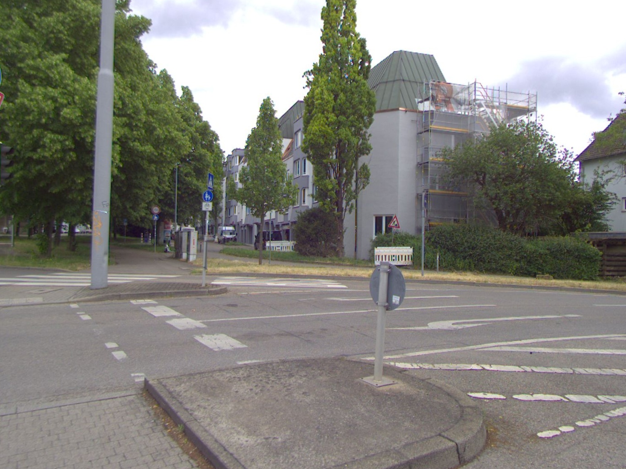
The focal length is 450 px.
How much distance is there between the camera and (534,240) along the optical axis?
2406 cm

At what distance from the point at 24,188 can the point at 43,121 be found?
13.2ft

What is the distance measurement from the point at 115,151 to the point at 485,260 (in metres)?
18.8

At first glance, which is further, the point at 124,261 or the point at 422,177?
the point at 422,177

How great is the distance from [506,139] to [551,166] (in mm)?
2650

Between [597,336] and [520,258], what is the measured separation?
60.1 ft

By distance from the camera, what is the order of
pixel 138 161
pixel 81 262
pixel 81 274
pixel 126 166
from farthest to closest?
1. pixel 126 166
2. pixel 138 161
3. pixel 81 262
4. pixel 81 274

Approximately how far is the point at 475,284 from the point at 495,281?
2.56 metres

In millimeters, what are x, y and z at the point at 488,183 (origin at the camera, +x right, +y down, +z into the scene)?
(9253, -2590, 24148)

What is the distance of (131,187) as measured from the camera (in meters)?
19.2

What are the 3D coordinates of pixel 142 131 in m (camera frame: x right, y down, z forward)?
(-7.19, -4.19, 18.53)

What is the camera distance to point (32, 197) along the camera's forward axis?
17.0m

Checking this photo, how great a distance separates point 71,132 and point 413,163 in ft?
71.6

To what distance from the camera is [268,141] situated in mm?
20910

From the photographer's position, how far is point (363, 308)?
332 inches

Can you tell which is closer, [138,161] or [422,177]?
[138,161]

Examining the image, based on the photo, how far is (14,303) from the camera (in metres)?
7.52

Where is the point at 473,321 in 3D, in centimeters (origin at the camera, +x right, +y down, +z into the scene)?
(273, 143, 776)

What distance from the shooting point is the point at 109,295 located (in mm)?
8684

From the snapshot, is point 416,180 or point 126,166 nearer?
point 126,166

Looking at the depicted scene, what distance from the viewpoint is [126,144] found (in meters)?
17.6

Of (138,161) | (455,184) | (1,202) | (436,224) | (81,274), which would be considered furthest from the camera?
(455,184)

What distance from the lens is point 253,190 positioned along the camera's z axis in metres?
20.7
